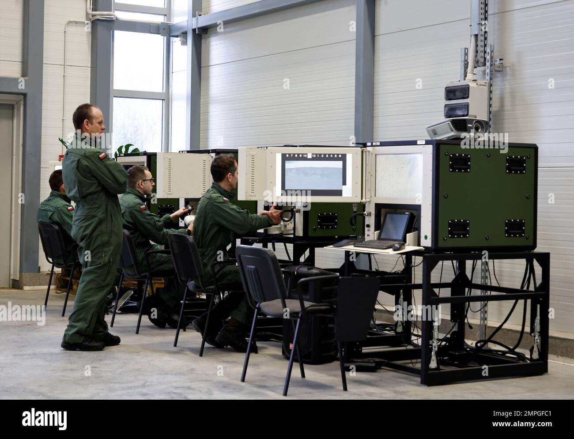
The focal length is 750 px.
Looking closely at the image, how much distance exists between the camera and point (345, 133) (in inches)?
296

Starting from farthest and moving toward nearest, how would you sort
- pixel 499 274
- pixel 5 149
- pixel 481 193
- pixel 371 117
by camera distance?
pixel 5 149 > pixel 371 117 > pixel 499 274 > pixel 481 193

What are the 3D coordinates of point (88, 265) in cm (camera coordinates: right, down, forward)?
(-136, 32, 514)

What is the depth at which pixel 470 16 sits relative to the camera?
6.11m

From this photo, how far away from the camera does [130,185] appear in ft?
20.5

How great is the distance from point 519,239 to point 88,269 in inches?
113

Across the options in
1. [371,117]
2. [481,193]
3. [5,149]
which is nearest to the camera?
[481,193]

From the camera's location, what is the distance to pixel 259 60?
8711 mm

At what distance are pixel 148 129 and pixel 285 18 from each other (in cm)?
271

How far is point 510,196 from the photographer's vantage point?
15.6 ft

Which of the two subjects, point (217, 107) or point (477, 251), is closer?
point (477, 251)

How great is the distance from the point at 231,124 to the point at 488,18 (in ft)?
12.7

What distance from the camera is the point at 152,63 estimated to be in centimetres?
1003

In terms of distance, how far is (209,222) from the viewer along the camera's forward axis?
538 centimetres

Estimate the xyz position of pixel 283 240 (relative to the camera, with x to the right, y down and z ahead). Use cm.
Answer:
(-2, 15, 554)

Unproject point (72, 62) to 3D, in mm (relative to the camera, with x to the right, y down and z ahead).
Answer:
(-2601, -1906, 9086)

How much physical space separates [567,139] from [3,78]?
620 cm

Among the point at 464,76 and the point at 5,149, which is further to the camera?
the point at 5,149

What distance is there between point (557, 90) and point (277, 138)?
11.6 ft

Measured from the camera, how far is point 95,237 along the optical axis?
5.09 meters

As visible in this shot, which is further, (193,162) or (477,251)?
(193,162)

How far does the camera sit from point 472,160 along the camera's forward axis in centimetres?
457

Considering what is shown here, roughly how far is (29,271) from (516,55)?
588 centimetres
